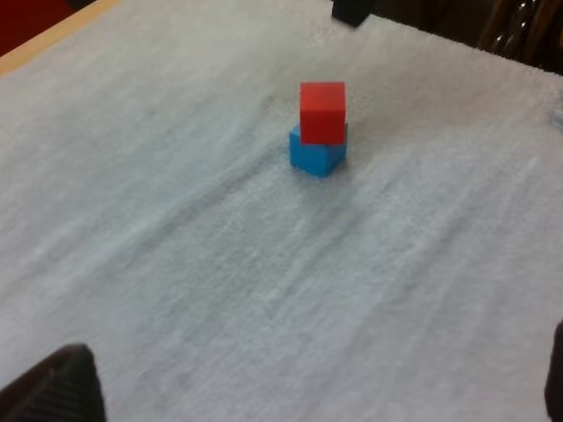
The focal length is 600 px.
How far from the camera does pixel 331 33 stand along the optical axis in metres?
0.716

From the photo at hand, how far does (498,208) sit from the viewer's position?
51.0cm

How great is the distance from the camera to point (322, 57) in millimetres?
684

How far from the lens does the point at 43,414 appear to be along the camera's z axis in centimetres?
7.9

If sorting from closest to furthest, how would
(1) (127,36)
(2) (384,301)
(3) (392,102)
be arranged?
(2) (384,301), (3) (392,102), (1) (127,36)

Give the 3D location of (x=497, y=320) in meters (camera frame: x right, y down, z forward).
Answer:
(0.157, 0.080, 0.435)

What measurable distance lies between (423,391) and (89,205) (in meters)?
0.328

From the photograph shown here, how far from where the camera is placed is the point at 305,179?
54.9 cm

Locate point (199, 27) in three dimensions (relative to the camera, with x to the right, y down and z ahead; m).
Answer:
(-0.100, -0.224, 0.743)

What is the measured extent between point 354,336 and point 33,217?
11.90 inches

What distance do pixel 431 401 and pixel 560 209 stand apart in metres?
0.216

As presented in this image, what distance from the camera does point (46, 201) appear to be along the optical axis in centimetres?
54.8

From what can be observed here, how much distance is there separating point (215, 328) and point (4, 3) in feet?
2.707

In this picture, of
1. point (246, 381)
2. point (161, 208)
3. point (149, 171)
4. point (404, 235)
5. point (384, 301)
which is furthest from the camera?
point (149, 171)

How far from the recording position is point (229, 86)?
2.155ft

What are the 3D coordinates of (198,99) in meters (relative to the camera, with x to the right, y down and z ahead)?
(-0.088, -0.118, 0.643)

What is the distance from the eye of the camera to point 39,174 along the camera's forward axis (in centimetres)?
57.4

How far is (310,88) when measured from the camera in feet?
1.720

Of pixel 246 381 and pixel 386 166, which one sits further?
pixel 386 166

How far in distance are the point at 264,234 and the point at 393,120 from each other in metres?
0.192

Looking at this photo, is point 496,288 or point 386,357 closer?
point 386,357

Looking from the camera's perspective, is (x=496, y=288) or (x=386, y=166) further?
(x=386, y=166)

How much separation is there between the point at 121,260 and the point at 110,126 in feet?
0.599
